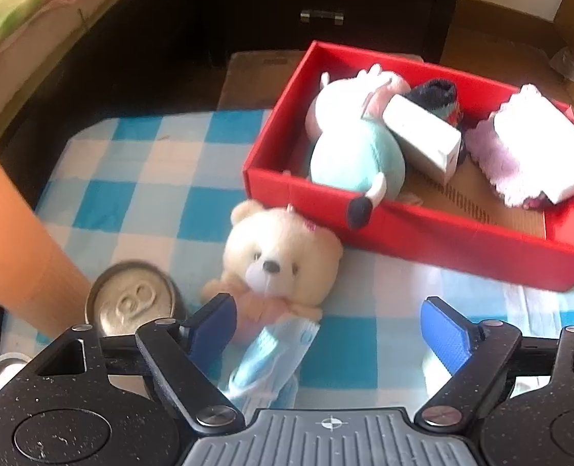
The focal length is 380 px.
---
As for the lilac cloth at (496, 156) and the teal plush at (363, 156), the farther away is the lilac cloth.
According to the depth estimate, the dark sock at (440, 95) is 29.0 cm from the camera.
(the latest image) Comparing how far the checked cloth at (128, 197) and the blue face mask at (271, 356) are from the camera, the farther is the checked cloth.
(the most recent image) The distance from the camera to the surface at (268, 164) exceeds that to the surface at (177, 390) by 22.2 cm.
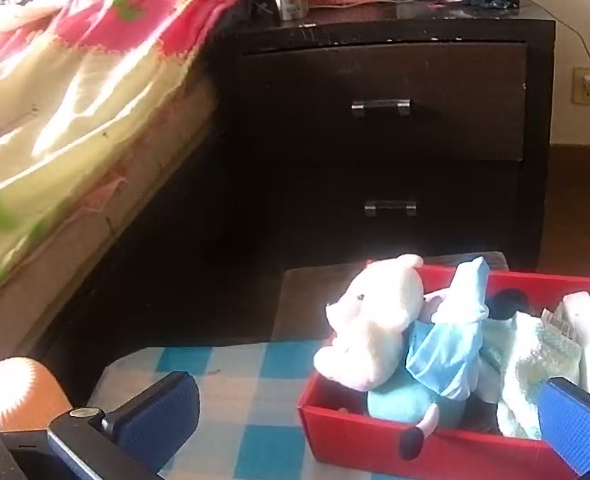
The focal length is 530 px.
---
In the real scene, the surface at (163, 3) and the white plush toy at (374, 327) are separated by 72.6 cm, point to point.
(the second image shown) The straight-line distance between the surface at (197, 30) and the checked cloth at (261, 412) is 57.8 cm.
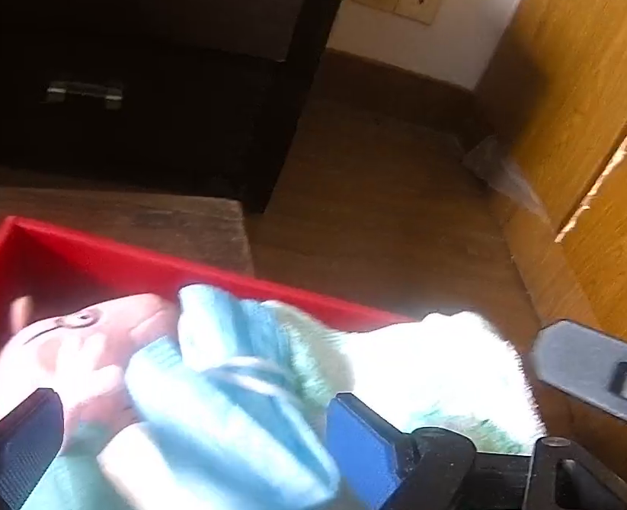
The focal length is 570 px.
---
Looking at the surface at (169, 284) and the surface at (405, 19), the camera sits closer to the surface at (169, 284).
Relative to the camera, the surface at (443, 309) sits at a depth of 81.5 cm.
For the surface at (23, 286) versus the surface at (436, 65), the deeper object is the surface at (436, 65).
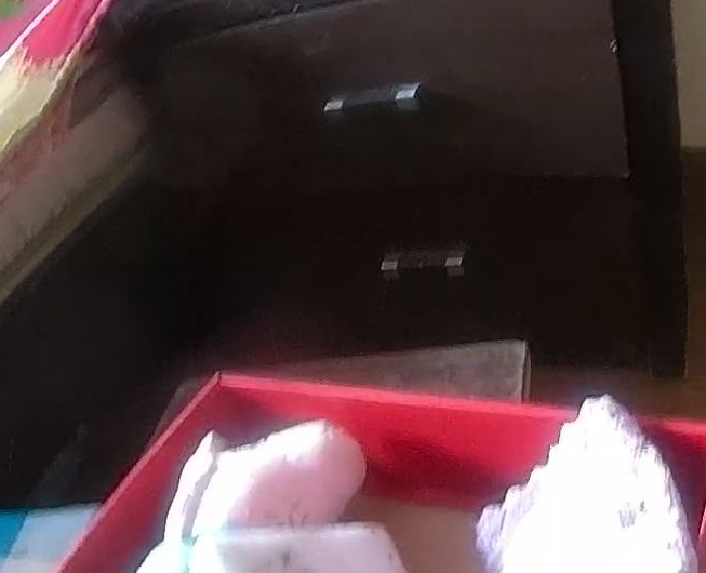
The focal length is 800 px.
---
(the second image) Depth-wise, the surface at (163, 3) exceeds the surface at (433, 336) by 50.8 cm.
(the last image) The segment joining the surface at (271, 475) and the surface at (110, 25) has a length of 59.8 cm.
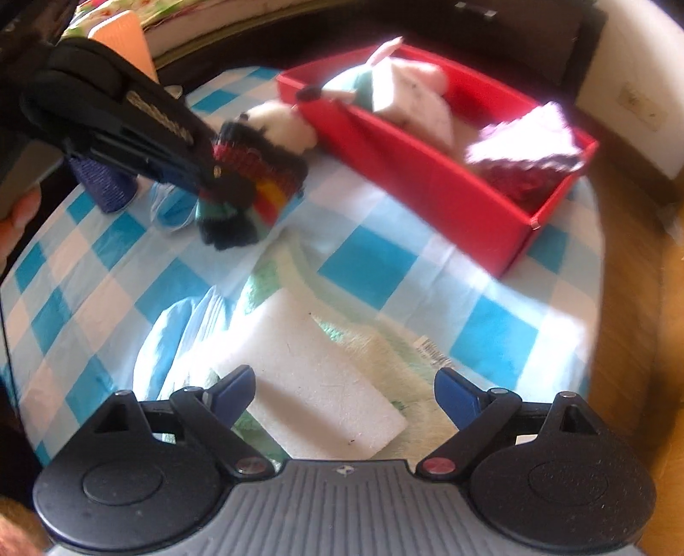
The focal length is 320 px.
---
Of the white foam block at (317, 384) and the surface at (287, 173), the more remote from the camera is the surface at (287, 173).
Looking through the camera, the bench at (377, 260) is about 23.6 cm away.
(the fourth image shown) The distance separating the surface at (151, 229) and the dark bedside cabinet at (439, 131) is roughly 33.7 cm.
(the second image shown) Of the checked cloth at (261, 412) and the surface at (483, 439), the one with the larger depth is the checked cloth at (261, 412).
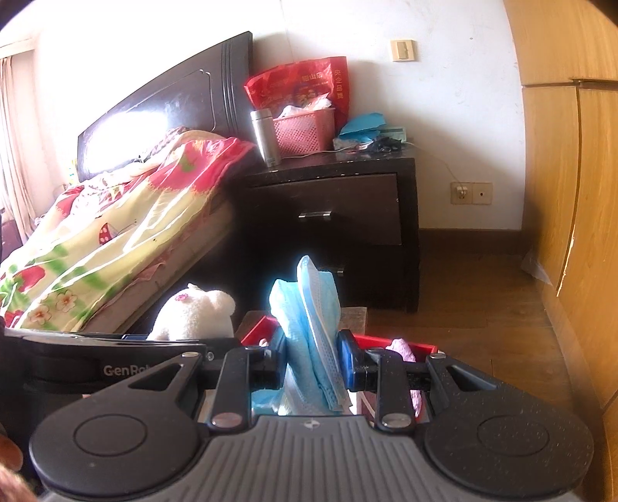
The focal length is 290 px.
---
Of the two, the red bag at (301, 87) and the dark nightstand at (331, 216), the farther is the red bag.
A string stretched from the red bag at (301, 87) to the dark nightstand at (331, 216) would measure 54.4 cm.
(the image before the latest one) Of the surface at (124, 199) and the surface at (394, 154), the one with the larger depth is the surface at (124, 199).
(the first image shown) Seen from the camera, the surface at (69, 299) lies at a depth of 22.0 cm.
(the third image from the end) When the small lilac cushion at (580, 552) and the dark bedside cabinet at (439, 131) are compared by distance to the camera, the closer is the small lilac cushion.
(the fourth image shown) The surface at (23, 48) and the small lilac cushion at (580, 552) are 70.1 cm apart.
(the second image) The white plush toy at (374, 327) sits 33.9 cm from the camera.
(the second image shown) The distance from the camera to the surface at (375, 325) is 34.1 cm.
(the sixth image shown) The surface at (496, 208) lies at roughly 94.6 cm from the camera.
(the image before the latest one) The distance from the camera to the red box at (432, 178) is 20.7 cm.
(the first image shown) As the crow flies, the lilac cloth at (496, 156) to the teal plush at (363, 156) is 14.2 cm.
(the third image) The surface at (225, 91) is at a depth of 65.5 cm.
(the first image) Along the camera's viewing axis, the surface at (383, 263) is 29.8 cm out.
